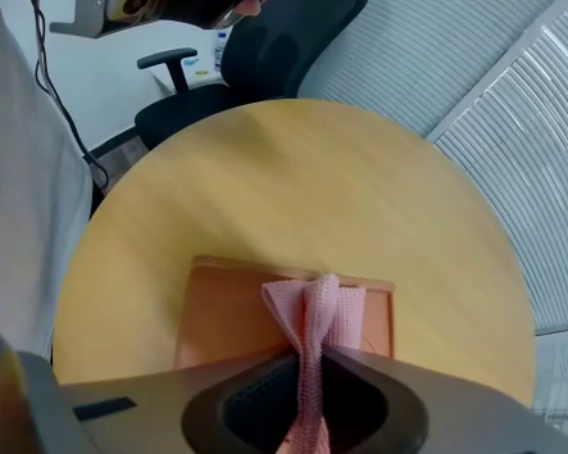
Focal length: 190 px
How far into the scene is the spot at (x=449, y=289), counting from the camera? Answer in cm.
approximately 22.8 centimetres
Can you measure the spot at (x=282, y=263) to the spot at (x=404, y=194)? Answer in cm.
approximately 25.6 centimetres
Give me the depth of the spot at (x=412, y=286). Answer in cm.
approximately 21.8 centimetres
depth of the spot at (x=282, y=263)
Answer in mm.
approximately 201 millimetres
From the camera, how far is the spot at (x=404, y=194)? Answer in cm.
approximately 30.3 centimetres
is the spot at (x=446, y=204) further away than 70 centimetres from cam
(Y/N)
N
